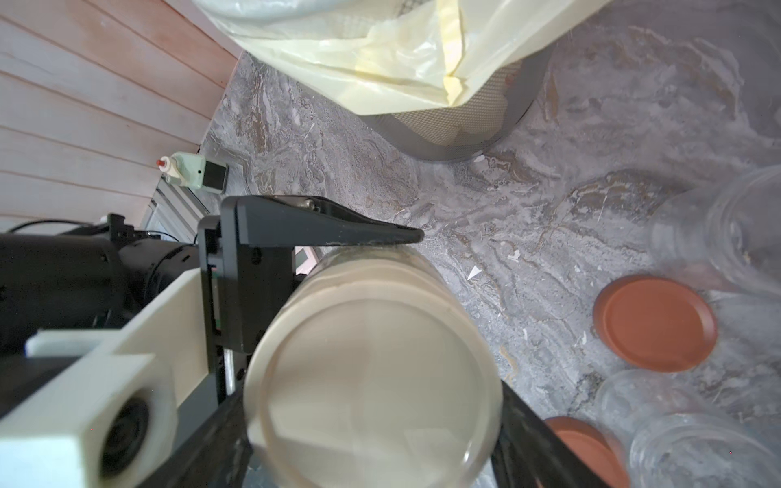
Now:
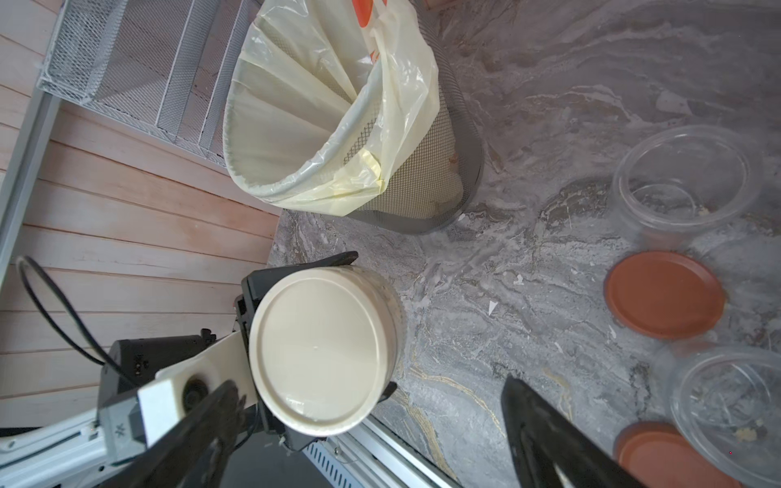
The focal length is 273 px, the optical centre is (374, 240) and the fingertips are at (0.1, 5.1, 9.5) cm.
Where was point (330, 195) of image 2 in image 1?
[349, 67]
